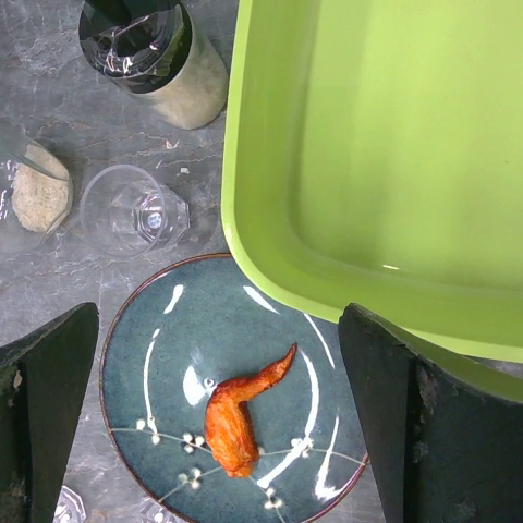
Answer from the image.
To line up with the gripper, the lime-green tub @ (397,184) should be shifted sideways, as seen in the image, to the left.
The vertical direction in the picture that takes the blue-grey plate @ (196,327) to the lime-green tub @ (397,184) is up.
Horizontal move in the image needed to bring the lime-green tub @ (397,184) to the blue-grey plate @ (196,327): left.
